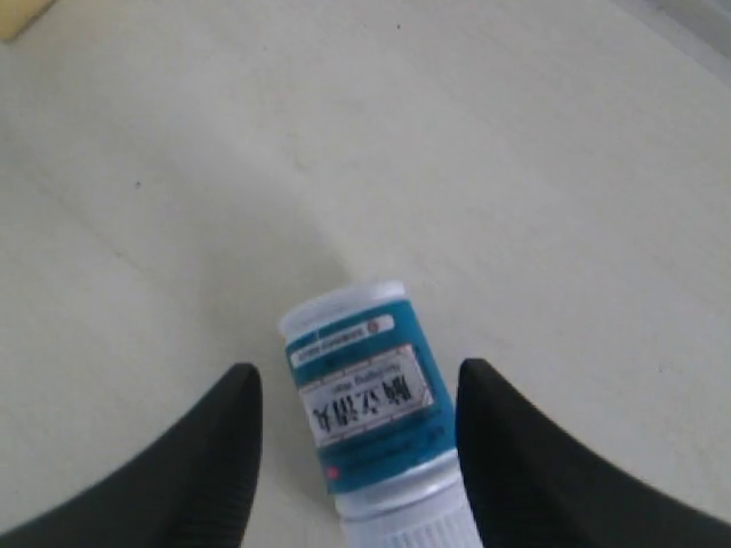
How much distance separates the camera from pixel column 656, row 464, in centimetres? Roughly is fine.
17 centimetres.
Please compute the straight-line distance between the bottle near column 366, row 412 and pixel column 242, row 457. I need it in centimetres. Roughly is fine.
About 4 centimetres, straight-line.
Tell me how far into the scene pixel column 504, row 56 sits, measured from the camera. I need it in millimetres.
It's 209 millimetres away.
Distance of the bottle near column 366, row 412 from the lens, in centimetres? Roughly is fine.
It's roughly 13 centimetres from the lens.
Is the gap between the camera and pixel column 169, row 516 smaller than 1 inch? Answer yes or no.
no
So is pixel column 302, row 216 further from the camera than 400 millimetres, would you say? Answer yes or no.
no
